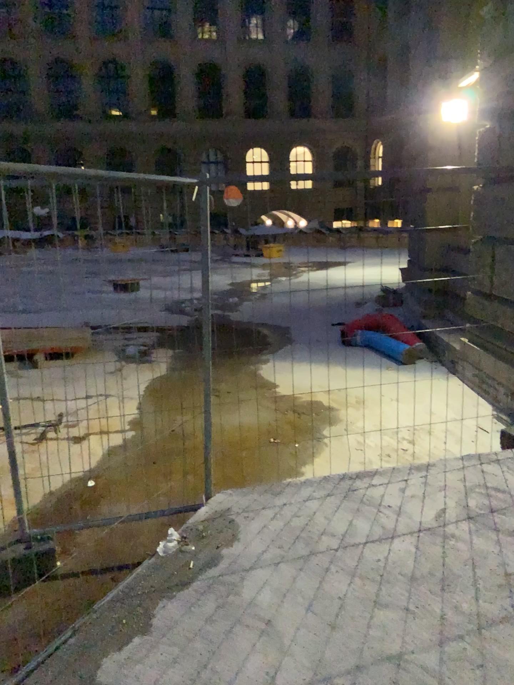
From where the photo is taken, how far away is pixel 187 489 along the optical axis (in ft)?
10.3

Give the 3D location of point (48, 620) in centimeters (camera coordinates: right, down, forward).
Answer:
(-88, 121, 242)

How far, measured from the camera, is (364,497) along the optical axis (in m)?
3.01

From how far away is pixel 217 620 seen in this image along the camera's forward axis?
220 centimetres

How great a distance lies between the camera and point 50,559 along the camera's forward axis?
9.44ft

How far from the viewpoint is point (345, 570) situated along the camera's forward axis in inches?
96.0

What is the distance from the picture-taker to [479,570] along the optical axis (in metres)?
2.37

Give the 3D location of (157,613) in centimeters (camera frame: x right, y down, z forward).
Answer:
(-39, 110, 226)

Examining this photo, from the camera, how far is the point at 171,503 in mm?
3041

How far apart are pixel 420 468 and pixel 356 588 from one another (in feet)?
3.69

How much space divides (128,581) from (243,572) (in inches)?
19.6

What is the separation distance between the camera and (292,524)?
2803mm

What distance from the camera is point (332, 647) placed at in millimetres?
2047

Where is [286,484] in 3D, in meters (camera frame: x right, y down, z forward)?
(0.17, 0.84, 3.21)
